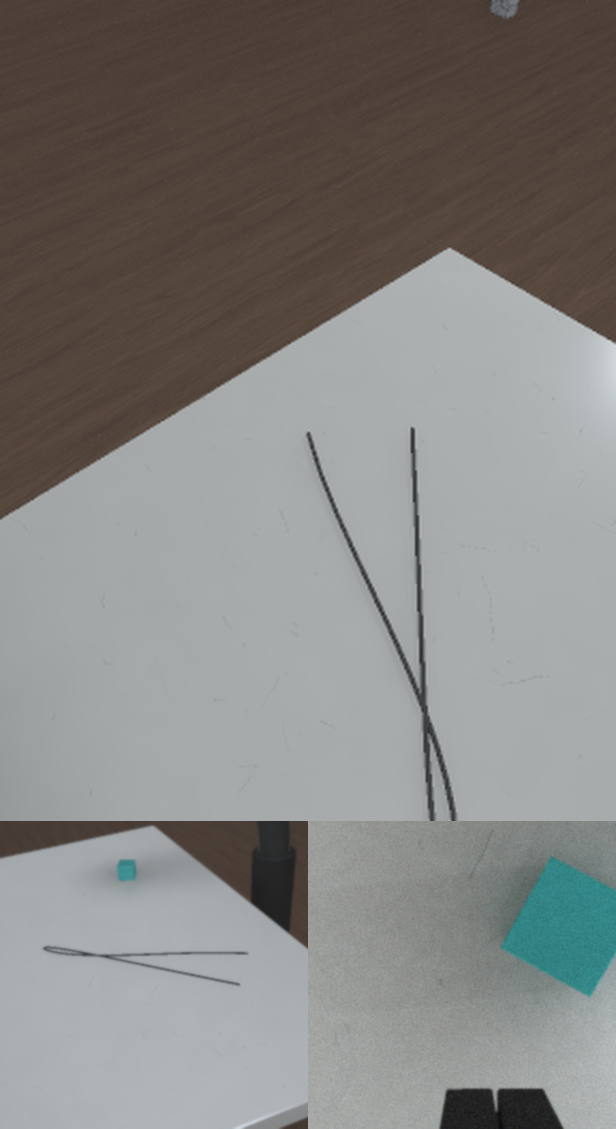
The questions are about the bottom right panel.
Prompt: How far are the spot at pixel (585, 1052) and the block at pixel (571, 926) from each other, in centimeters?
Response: Estimated: 5.8 cm.

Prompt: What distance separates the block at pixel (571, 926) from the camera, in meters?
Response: About 0.220 m from the camera.

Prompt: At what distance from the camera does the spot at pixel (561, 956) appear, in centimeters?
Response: It's roughly 22.1 cm from the lens.

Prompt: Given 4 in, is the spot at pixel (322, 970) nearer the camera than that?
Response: no

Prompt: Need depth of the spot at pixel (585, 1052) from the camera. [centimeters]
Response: Depth: 25.6 cm.

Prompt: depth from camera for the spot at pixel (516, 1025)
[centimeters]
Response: Depth: 25.8 cm.

